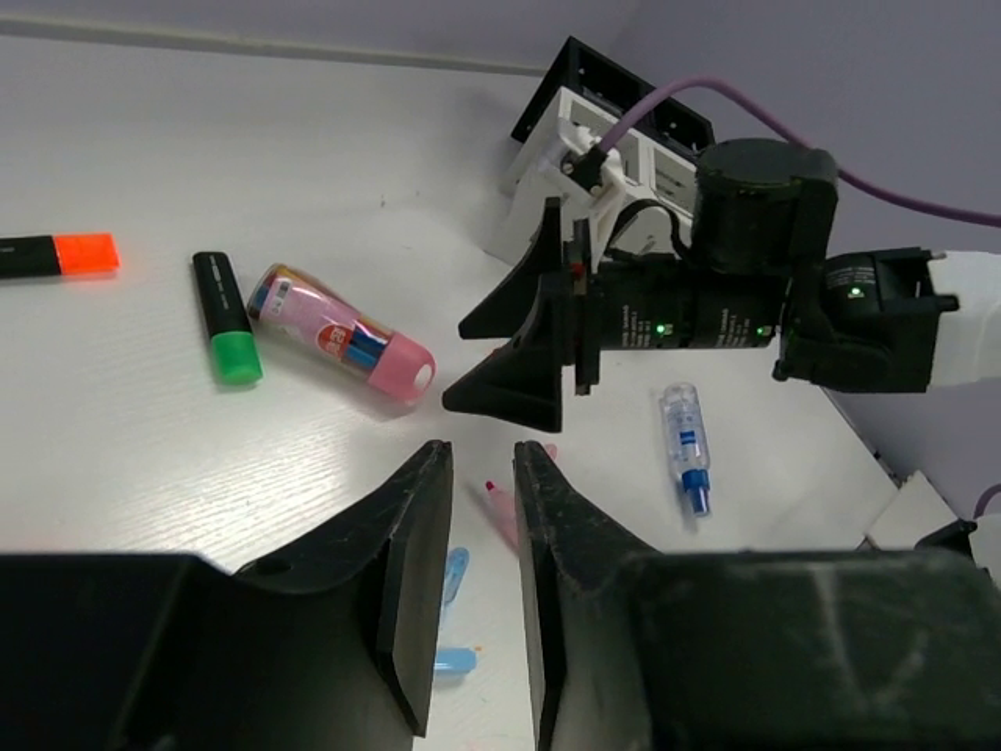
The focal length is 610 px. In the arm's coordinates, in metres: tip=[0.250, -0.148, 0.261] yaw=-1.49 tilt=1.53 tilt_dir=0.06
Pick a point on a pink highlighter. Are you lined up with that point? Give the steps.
Pink highlighter: at (290, 301)
Spot straight below the gripper: (285, 661)
Gap right in the image ≈ -0.047 m
Gap up in the image ≈ 0.207 m
Image right, in the arm's axes = (cos(yaw), sin(yaw)) = (cos(-1.49), sin(-1.49)) = (0.081, -0.997)
Image up, in the arm's axes = (-sin(yaw), cos(yaw)) = (0.997, 0.081)
Move = gap right × image right + gap up × image up = -0.047 × (0.081, -0.997) + 0.207 × (0.997, 0.081) = (0.203, 0.064) m
New position = tip + move = (0.250, -0.148) + (0.203, 0.064) = (0.453, -0.084) m
Distance to move = √(0.203² + 0.064²) = 0.213 m
Lined up (within 0.02 m)? 0.213 ≥ 0.02, so no
